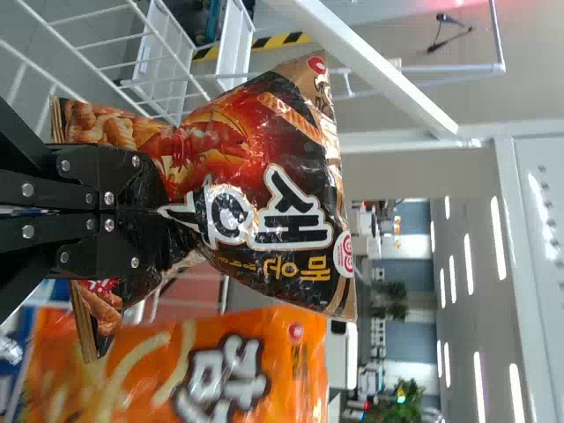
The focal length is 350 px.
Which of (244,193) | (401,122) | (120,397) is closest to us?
(244,193)

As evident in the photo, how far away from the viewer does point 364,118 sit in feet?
5.005

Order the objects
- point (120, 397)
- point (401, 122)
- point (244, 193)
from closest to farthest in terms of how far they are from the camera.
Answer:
point (244, 193), point (120, 397), point (401, 122)

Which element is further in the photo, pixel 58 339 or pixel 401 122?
pixel 401 122

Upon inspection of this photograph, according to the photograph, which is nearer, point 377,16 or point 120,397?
point 120,397

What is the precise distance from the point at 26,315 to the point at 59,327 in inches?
1.91

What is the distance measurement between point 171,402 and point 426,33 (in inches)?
70.07

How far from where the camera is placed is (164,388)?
9.54 inches

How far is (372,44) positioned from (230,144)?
1.765m

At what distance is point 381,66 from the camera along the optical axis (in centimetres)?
25.0

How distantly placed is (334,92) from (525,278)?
1.373 meters

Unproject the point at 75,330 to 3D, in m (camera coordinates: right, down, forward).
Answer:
(-0.160, 0.093, 0.262)

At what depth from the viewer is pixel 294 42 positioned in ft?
6.083

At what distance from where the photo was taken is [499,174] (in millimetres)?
294

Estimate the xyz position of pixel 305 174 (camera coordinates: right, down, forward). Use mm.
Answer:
(8, -14, 144)

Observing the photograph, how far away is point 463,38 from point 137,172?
1735mm

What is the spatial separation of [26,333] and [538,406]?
1.286 ft

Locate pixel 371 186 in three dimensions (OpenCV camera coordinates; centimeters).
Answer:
(46.7, -12.6, 190.0)

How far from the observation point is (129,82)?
5.009ft

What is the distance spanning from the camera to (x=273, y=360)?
262mm

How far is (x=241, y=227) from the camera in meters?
0.143

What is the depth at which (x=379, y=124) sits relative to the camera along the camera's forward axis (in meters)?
1.515

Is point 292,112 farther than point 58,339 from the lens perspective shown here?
No
